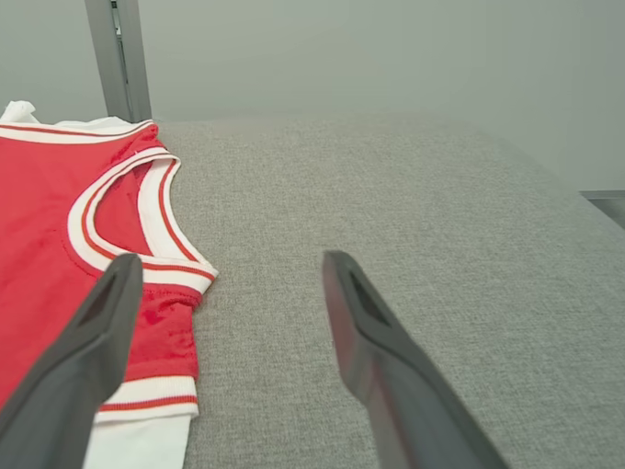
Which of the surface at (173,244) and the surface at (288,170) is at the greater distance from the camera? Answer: the surface at (288,170)
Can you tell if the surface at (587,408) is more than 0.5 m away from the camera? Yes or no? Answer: no
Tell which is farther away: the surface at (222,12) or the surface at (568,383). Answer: the surface at (222,12)
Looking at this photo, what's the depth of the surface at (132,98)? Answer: 0.675 m
